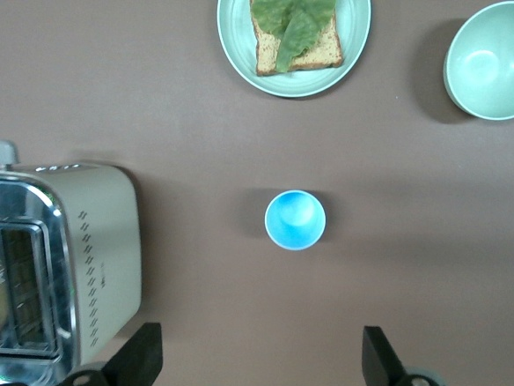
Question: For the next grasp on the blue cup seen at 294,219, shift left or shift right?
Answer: Right.

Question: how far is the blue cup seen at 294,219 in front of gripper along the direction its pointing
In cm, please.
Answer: 35.2cm.

